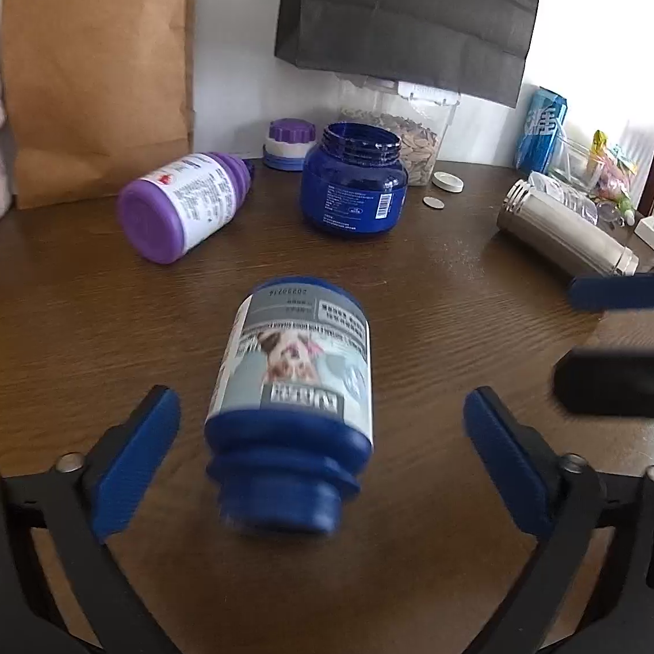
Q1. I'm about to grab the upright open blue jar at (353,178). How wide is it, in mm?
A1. 84

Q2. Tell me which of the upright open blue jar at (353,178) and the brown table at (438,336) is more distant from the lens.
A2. upright open blue jar

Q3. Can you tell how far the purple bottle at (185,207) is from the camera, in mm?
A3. 211

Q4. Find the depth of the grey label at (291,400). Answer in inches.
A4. 4.2

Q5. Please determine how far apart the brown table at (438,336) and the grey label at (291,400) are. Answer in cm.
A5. 13.8

